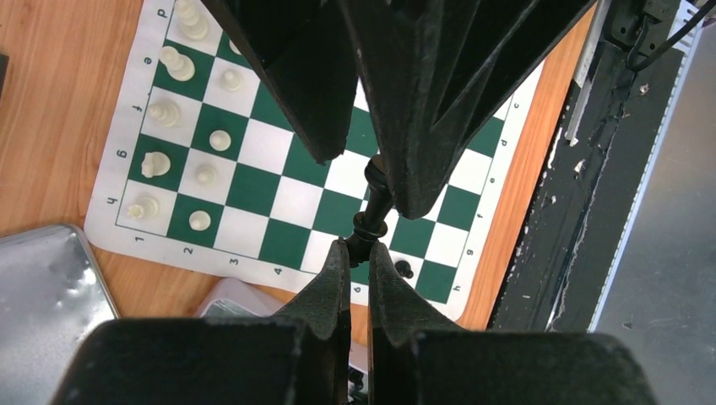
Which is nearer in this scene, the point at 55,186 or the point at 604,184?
the point at 55,186

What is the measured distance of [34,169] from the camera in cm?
26.5

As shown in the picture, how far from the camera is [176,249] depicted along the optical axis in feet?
0.964

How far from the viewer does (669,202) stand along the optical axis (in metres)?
0.407

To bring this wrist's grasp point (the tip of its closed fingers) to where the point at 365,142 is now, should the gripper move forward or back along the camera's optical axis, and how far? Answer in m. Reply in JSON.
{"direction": "forward", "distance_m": 0.169}

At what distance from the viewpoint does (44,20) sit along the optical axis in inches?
10.07

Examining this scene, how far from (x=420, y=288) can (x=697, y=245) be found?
13.67 inches

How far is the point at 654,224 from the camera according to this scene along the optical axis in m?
0.406

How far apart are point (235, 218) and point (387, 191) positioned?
21.6 centimetres

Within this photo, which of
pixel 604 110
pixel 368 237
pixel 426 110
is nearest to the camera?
pixel 426 110

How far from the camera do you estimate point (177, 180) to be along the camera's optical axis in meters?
0.288

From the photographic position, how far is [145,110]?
0.908 feet

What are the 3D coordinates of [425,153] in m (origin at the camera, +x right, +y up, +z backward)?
(0.015, 0.013, -0.090)

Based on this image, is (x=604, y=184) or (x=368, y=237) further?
(x=604, y=184)

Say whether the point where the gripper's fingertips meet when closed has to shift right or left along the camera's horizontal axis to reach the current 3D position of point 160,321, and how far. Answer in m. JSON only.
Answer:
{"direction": "left", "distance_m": 0.018}

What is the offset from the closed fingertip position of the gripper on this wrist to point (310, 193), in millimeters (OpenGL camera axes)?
(-45, 28, -164)

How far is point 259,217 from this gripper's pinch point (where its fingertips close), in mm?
179

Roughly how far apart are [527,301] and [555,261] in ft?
0.173

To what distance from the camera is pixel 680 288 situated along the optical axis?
427 mm

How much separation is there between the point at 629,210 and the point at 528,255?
0.429 ft

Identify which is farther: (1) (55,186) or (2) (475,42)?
(1) (55,186)

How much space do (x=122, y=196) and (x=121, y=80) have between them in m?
0.087

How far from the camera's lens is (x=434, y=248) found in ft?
1.140

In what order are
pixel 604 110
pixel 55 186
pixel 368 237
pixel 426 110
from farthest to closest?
pixel 604 110 > pixel 55 186 > pixel 368 237 > pixel 426 110

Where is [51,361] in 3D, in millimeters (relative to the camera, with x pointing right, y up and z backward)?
(-245, -122, -283)

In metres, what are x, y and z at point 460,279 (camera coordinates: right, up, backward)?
(0.094, -0.072, -0.358)

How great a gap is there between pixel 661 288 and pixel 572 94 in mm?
256
